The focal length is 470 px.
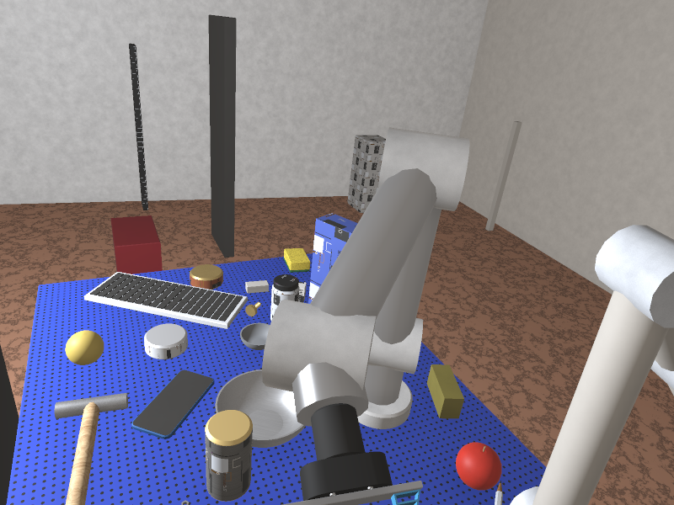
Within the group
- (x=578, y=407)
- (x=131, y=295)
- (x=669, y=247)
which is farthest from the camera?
(x=131, y=295)

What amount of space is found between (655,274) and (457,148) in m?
0.276

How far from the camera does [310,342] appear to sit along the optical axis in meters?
0.472

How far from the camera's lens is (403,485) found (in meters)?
0.423

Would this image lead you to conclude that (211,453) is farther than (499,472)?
No

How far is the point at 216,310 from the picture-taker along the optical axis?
109.8 centimetres

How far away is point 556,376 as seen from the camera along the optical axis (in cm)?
234.8

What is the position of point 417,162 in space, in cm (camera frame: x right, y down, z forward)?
(10.1, -11.2, 58.5)

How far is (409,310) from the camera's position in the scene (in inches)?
29.20

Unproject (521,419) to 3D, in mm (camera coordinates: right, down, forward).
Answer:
(812, 734, 2051)

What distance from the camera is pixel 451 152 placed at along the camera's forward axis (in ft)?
1.916

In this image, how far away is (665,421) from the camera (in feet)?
7.011

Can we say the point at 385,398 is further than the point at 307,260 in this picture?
No

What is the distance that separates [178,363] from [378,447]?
1.421 ft

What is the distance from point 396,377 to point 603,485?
4.840 ft

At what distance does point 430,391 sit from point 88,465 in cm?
61.4

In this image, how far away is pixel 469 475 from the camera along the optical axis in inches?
28.60
